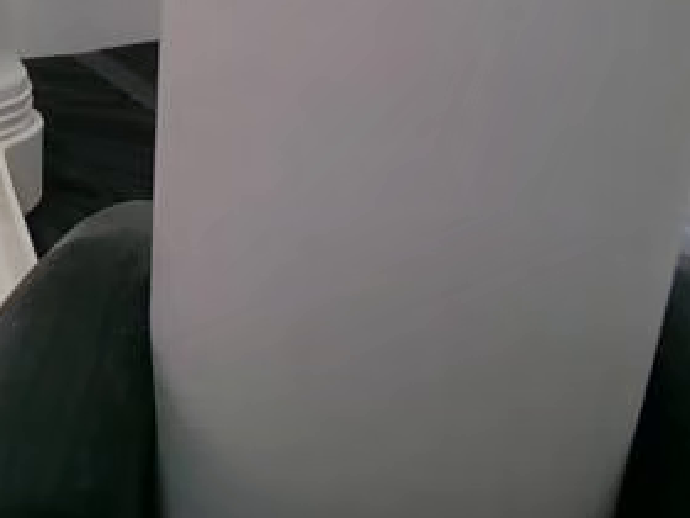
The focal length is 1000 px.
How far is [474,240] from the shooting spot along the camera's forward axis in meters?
0.057

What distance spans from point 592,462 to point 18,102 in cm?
38.1

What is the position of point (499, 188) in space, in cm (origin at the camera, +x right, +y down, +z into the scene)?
(0.9, -0.4, 5.7)

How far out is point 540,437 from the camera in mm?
63

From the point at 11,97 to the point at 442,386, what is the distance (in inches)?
14.93

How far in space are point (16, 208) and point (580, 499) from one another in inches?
12.63

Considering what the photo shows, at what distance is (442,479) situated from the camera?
0.062 m

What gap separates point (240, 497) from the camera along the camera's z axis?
0.211 ft

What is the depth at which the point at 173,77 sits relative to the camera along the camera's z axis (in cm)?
6.0

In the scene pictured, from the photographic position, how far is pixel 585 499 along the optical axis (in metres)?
0.067

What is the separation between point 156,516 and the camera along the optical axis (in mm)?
68

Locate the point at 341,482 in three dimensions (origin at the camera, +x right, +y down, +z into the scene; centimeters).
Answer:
(0.0, 1.3, 6.2)

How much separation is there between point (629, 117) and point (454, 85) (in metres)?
0.010

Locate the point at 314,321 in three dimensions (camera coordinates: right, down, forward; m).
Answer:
(-0.002, 0.004, 0.059)

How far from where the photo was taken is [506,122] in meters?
0.056

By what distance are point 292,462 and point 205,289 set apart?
0.039 ft

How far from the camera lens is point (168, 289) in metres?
0.063

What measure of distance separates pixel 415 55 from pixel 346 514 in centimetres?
2.8
